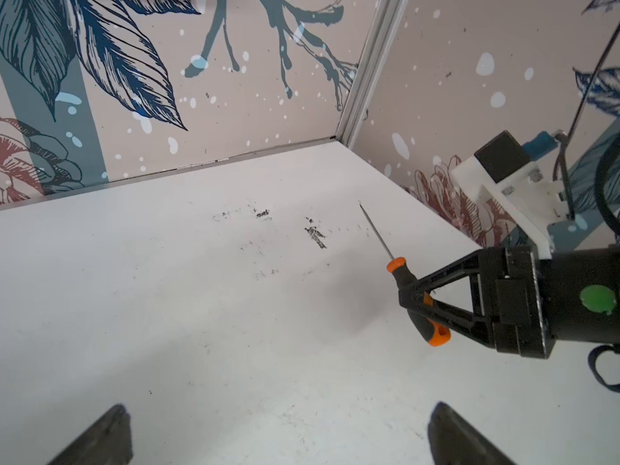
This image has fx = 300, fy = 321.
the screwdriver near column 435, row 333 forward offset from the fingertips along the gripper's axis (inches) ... 5.4
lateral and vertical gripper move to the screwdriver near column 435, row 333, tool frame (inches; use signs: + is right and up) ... 5.5, -3.7
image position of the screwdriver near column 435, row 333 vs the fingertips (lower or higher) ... higher
